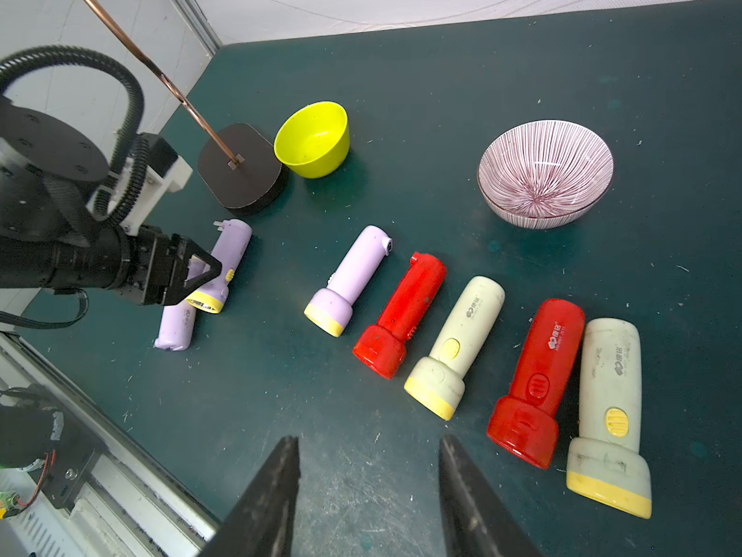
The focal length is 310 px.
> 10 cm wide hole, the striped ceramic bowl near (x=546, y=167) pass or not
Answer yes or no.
No.
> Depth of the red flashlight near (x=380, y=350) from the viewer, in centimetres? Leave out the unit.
28.8
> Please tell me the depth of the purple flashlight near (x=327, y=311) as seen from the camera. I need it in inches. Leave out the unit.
12.6
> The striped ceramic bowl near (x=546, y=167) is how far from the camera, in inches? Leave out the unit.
13.3
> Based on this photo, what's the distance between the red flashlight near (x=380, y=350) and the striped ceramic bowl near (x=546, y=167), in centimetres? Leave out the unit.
25.4
